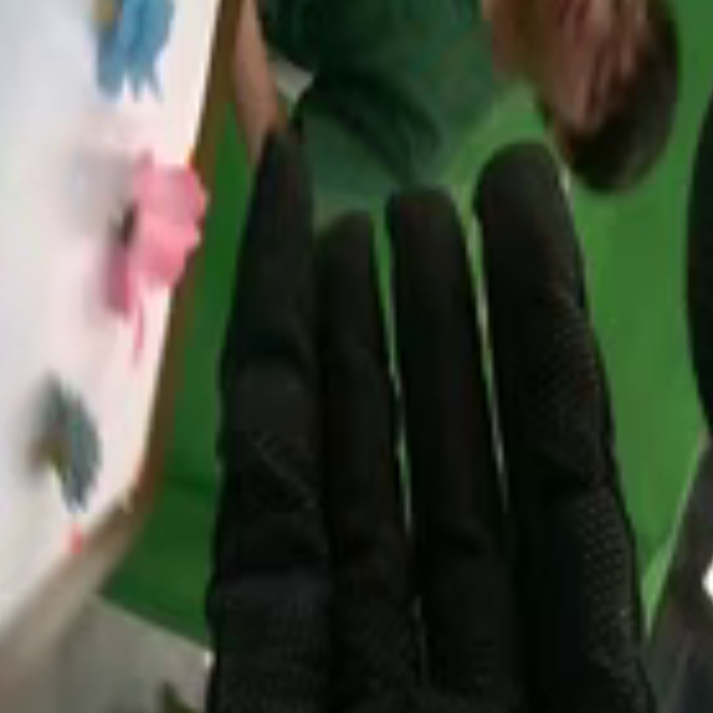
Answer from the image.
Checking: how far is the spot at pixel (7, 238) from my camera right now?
0.8 ft

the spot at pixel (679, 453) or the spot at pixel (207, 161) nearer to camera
the spot at pixel (207, 161)

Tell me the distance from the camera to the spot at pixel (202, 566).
4.8 ft

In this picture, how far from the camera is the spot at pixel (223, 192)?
4.3 ft

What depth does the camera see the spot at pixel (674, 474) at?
4.4 ft

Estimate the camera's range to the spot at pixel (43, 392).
1.0 ft

